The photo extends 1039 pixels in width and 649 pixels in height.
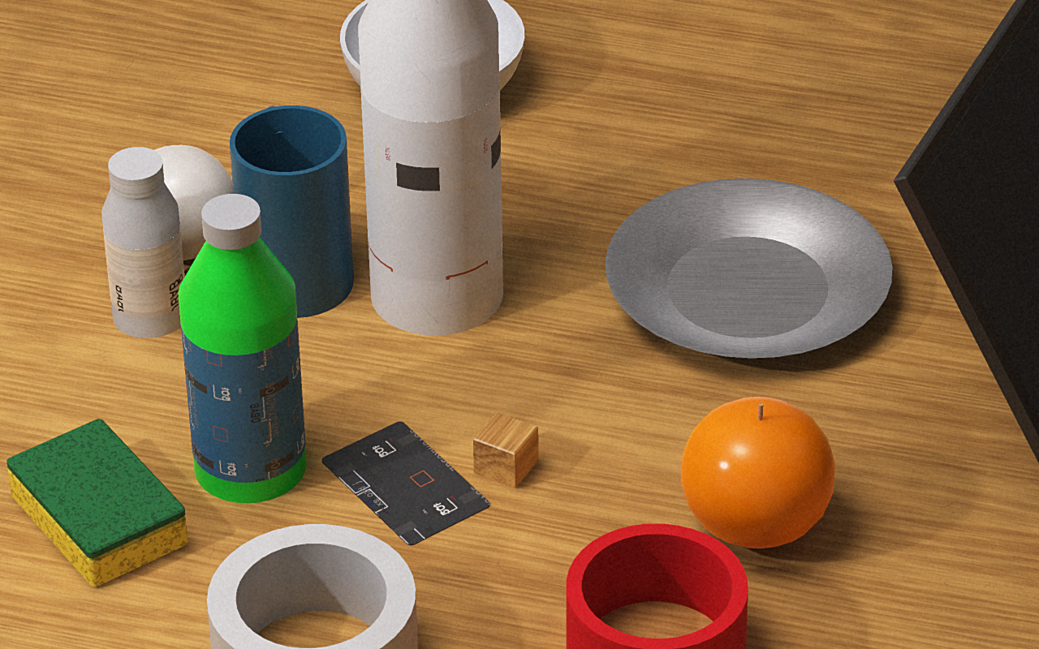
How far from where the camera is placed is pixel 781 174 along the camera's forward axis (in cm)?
218.9

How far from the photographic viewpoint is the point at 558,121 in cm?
223.1

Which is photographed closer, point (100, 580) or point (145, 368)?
point (100, 580)

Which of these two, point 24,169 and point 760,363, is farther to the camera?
point 24,169

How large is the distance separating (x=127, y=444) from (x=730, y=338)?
342 mm

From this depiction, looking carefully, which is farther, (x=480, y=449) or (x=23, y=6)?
(x=23, y=6)

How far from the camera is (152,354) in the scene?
2.067 m

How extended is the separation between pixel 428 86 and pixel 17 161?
0.350 meters

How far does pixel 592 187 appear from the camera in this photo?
218.0cm

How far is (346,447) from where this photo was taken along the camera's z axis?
6.572 feet

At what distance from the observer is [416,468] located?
6.526 ft

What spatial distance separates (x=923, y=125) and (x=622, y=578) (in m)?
0.457

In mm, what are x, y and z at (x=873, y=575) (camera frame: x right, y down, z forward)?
(185, 131, 1922)

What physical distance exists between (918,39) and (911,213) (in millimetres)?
420

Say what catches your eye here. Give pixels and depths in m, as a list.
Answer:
- block (506, 449): 1.963 m
- bottle (242, 359): 1.906 m

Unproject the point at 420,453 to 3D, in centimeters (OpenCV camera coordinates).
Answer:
(-5.4, 7.0, 199.8)

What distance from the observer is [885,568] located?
1.926 metres

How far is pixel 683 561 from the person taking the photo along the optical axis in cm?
188.7
